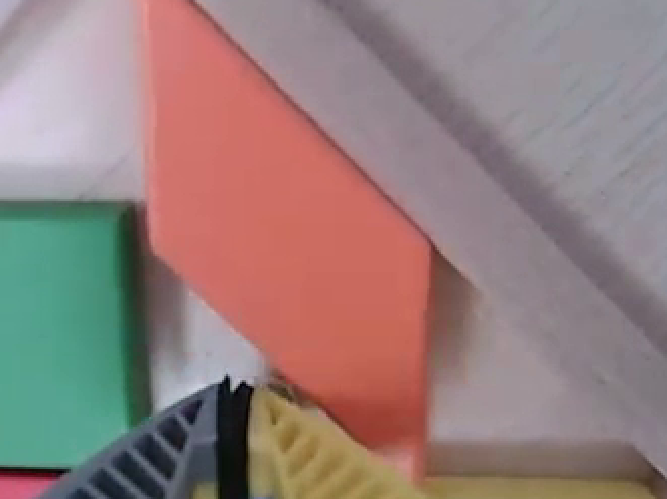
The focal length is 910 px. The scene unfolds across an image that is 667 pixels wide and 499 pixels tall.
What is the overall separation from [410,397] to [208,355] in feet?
0.09

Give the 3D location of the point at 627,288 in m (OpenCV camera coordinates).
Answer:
(0.039, 0.005, 0.123)

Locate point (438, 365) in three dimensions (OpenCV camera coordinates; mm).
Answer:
(14, 16, 125)

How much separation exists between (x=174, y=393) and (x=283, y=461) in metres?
0.03

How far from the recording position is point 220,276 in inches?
4.59

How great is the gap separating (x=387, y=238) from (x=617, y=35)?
0.122ft

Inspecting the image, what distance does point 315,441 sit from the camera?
112 millimetres

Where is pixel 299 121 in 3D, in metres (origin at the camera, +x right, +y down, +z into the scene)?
(-0.004, -0.015, 0.111)

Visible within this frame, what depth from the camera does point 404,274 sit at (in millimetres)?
116

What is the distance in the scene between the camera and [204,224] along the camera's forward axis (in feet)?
0.38

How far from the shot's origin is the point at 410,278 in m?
0.12

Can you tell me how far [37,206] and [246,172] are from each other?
1.15 inches

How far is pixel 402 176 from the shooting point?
0.389ft

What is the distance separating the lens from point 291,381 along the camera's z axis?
12.1 cm

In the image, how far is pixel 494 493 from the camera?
126 mm

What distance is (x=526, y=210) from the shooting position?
0.12 m

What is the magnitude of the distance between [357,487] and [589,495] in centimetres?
3.9
